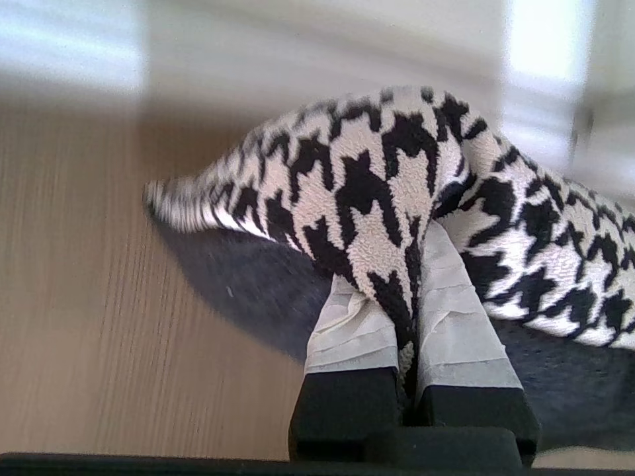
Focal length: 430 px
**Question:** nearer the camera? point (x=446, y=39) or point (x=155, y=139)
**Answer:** Closer: point (x=155, y=139)

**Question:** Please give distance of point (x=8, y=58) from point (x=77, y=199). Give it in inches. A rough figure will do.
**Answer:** I get 5 inches.

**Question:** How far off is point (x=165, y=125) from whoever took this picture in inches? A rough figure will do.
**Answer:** Looks like 17 inches.

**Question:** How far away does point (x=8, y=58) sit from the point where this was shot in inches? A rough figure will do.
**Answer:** 15 inches.

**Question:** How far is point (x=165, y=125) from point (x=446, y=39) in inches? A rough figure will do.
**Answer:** Around 15 inches, point to point.

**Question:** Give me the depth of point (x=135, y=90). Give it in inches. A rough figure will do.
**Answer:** 16 inches from the camera.

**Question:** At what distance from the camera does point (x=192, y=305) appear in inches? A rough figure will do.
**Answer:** The camera is 18 inches from point (x=192, y=305).

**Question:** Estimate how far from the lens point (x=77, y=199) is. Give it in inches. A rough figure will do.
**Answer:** Estimated at 17 inches.

